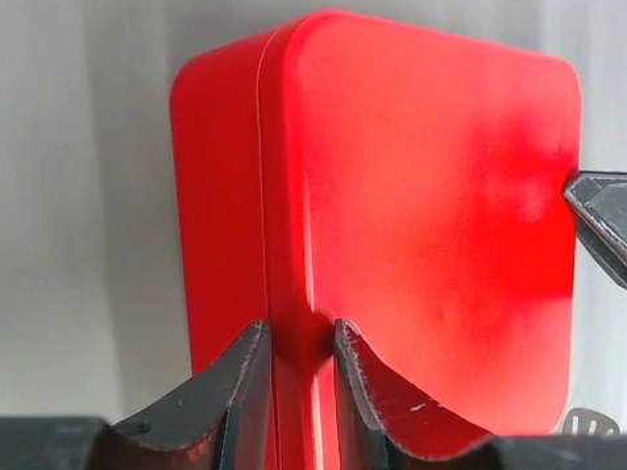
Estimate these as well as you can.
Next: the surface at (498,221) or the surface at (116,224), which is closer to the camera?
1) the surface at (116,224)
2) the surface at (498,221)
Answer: 1)
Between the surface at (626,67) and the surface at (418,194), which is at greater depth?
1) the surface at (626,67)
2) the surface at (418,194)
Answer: 1)
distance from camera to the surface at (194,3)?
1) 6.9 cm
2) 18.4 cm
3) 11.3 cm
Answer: 2)
